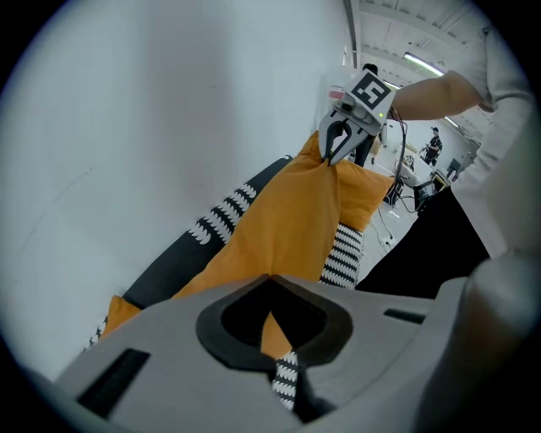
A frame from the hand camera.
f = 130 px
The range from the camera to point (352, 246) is 0.659 meters.
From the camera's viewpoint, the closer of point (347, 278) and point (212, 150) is point (212, 150).
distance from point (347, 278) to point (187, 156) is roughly 0.817 meters
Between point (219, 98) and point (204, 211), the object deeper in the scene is point (204, 211).
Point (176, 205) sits 0.322 meters from the camera.
